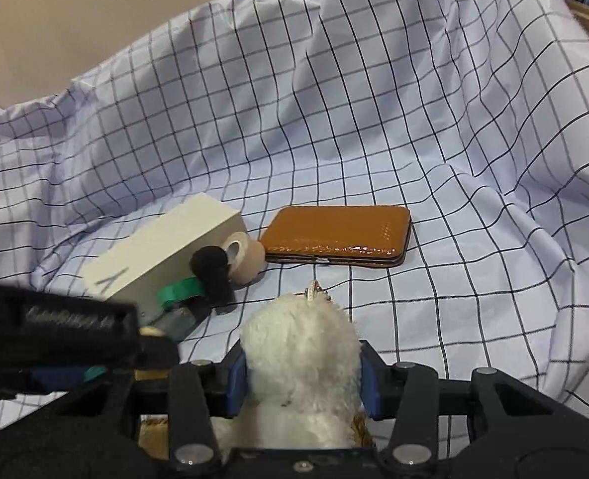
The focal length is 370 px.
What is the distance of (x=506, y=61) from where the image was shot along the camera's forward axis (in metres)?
0.320

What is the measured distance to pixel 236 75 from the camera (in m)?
0.501

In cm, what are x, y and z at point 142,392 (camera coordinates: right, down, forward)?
(-3.9, 3.8, 8.3)

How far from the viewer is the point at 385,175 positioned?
469 mm

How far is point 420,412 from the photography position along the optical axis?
0.069 metres

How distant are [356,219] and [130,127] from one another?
36.8cm

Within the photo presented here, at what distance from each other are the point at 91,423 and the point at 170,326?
279mm

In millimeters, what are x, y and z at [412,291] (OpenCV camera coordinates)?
(96, 41, 291)

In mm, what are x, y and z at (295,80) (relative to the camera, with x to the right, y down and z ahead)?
(0, -217, 479)

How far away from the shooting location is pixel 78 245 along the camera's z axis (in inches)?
20.92

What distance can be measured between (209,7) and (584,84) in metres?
0.487

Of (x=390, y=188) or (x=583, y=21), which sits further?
(x=390, y=188)

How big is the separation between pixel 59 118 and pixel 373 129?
1.764 ft

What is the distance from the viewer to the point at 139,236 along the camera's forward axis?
400 mm

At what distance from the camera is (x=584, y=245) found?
0.794 feet

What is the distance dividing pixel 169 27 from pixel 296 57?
0.200 meters

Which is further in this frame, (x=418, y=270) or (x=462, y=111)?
(x=462, y=111)

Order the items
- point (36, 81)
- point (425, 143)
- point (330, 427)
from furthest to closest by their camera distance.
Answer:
point (36, 81)
point (425, 143)
point (330, 427)

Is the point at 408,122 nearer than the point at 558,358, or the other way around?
the point at 558,358

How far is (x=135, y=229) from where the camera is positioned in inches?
20.74

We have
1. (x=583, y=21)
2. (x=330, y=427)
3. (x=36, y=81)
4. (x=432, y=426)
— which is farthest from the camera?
(x=36, y=81)

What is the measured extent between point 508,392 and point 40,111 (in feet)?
2.366

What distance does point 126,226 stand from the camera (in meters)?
0.541
